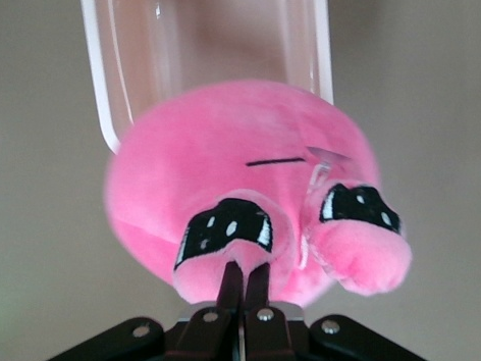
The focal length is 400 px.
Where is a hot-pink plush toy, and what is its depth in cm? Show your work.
Pixel: (249, 173)
Edges: (110, 219), (377, 175)
Size in the image = √((377 - 110)² + (219 - 175)²) = 271 px
Real size ≈ 14.5 cm
Depth = focal length × real size / size in the image = 400 × 14.5 / 271 = 21.4 cm
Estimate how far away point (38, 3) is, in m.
0.516
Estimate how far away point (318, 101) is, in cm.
22.6
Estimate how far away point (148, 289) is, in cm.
57.1
